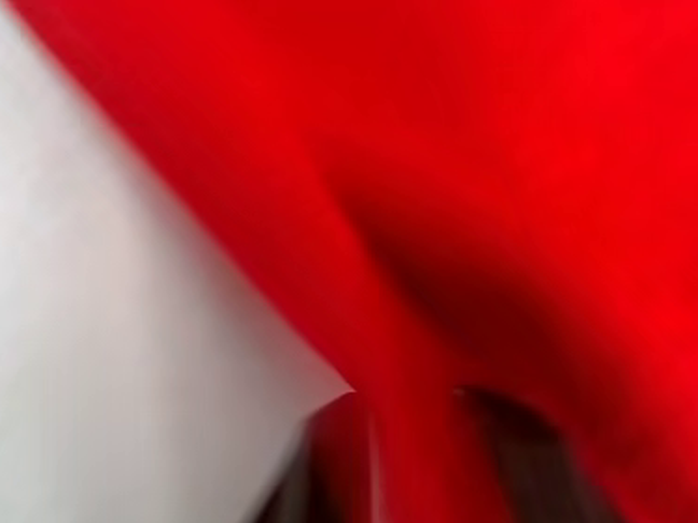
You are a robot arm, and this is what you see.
Q1. Range to the spot at pixel (547,197) in inches?
A1. 4.5 inches

Q2. If I'm looking through this camera, how far away is the spot at pixel (301,40) in inches?
A2. 5.1 inches

Q3. Report the depth value at the spot at pixel (415,56). Measure in inches.
A3. 5.0 inches

Q4. Could you estimate how far the spot at pixel (168,385) is from the camera in inches?
A4. 4.4 inches

Q5. Quick one: depth of the spot at pixel (600,228) in inches?
A5. 4.5 inches

Q6. Please determine how far apart the spot at pixel (301,40) and the spot at pixel (600,228) are. Measure in inches.
A6. 2.3 inches

Q7. What's the 3D distance the spot at pixel (168,385) to the spot at pixel (245,269) in inches?
A7. 0.8 inches

Q8. Please tell me the depth of the spot at pixel (245,269) as seen from the camera. Measure in inches.
A8. 4.4 inches

